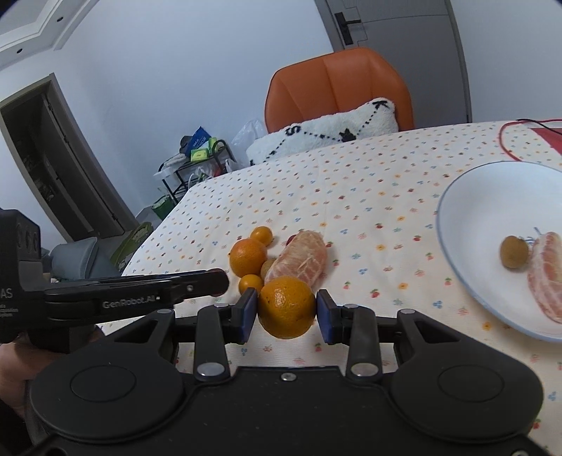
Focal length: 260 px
Which is nearer in depth, the glossy round orange @ 286,307 or the spot at pixel 240,134?
Answer: When the glossy round orange @ 286,307 and the spot at pixel 240,134 are compared by distance to the camera, the closer is the glossy round orange @ 286,307.
Could you estimate how far the spot at pixel 70,164 is from the camera (feet)?
Answer: Relative to the camera, the spot at pixel 70,164 sits at a depth of 7 feet.
quick check: the spot at pixel 345,46 or the smooth white plate @ 463,207 closer to cam?
Answer: Depth-wise, of the spot at pixel 345,46 and the smooth white plate @ 463,207, the nearer is the smooth white plate @ 463,207.
What's the camera's distance to the spot at pixel 86,231 (feet)?
Answer: The estimated depth of the spot at pixel 86,231 from the camera is 9 feet.
Range to the spot at pixel 304,200 (feet)?
Answer: Looking through the camera, the spot at pixel 304,200 is about 1 foot away.
How far is it from the spot at pixel 240,134 over to the smooth white plate @ 463,207 (feet)?
Answer: The segment joining the spot at pixel 240,134 and the smooth white plate @ 463,207 has a length of 5 feet.
Work out how far the spot at pixel 331,19 is from the camera's viewpoint. Give it in feet.
Answer: The estimated depth of the spot at pixel 331,19 from the camera is 4 feet.
If I drew a straight line from the glossy round orange @ 286,307 to the spot at pixel 70,164, how long would it be (feet)?
Answer: As the crow flies, the glossy round orange @ 286,307 to the spot at pixel 70,164 is 10 feet.
